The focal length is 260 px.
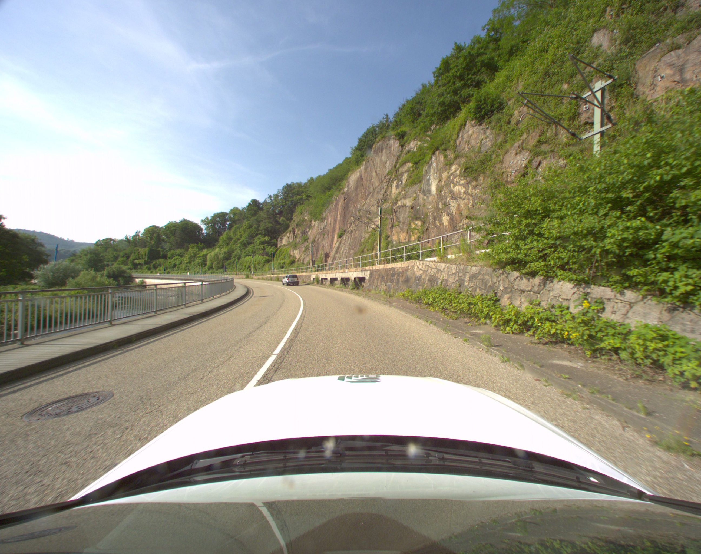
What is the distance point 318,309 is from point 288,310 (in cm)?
143

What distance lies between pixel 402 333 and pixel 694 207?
5.39 metres

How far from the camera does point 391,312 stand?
430 inches

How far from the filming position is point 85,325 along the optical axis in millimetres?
7593

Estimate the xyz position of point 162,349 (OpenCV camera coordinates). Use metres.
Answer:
(-4.66, 1.75, 6.34)

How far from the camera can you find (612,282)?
4540 mm

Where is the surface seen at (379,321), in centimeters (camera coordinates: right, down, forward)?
(80, 153, 879)

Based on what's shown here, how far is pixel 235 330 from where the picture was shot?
27.0 ft

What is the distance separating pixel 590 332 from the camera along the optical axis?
452cm

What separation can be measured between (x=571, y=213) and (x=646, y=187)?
117cm

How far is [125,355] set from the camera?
19.4 ft

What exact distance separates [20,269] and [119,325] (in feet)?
201

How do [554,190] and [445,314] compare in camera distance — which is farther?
[445,314]

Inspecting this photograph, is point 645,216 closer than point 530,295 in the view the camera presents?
Yes

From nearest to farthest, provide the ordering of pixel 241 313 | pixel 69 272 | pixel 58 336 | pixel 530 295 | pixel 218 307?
pixel 530 295 < pixel 58 336 < pixel 241 313 < pixel 218 307 < pixel 69 272

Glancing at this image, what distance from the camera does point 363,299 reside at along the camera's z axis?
673 inches

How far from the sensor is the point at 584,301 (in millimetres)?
4831

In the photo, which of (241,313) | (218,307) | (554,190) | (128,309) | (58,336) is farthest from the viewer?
(218,307)

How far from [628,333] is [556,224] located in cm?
193

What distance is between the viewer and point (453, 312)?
9344 millimetres

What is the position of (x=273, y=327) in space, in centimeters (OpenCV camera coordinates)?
(-266, 166, 854)

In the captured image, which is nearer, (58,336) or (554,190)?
(554,190)

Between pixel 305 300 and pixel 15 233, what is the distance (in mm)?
60247
